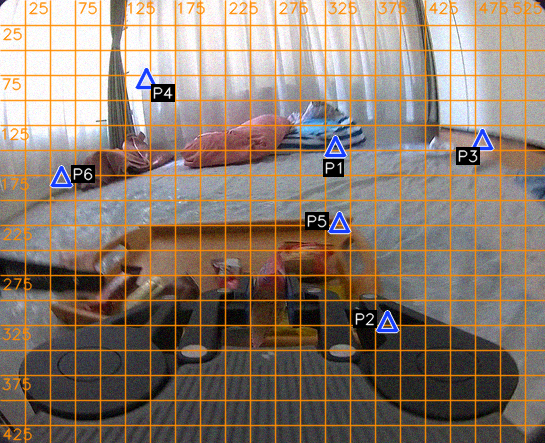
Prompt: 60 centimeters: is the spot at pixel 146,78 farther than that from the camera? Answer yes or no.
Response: yes

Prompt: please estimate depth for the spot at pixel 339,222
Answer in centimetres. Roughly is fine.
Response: 37

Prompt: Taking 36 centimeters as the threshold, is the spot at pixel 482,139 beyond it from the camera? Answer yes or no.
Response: yes

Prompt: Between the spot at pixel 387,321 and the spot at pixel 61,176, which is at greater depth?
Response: spot at pixel 61,176

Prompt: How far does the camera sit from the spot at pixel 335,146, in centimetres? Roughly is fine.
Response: 124

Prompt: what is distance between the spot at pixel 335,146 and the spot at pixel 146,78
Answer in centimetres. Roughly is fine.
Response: 146

